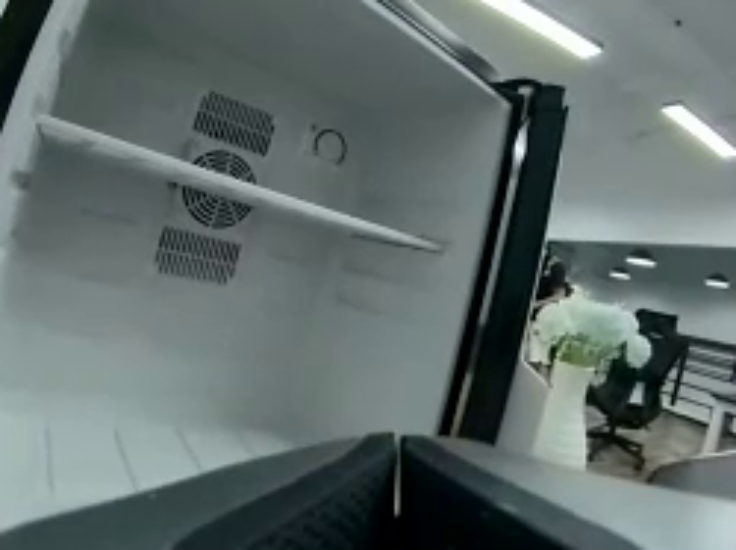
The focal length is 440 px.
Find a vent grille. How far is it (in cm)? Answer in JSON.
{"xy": [231, 122], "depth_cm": 46.3}
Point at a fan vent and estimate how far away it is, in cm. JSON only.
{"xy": [210, 210], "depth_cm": 44.9}
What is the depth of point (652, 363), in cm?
281.8
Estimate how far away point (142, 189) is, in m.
0.40
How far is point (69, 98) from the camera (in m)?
0.35
